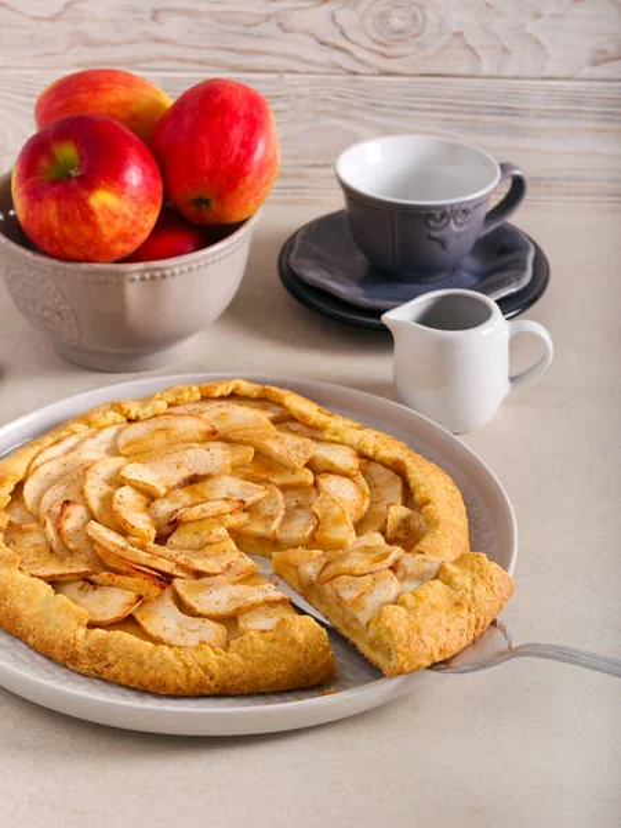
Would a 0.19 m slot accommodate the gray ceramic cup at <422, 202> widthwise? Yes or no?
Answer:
Yes.
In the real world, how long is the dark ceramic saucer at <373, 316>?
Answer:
0.140 m.
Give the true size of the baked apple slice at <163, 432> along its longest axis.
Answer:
0.046 m.
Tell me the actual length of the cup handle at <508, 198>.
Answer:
0.043 m.
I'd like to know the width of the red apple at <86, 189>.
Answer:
0.073 m.
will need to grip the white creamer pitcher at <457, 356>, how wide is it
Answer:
0.081 m.
